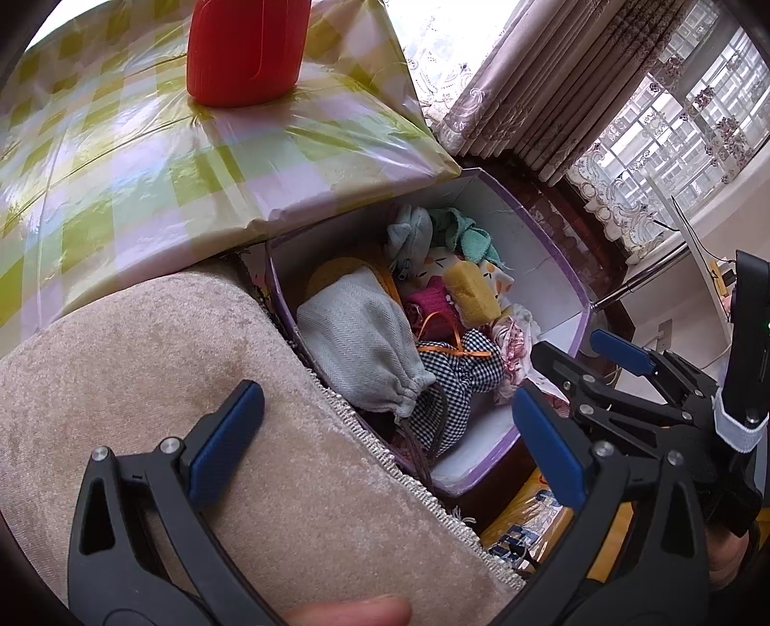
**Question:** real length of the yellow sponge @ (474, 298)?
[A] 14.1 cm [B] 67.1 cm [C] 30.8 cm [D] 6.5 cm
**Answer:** D

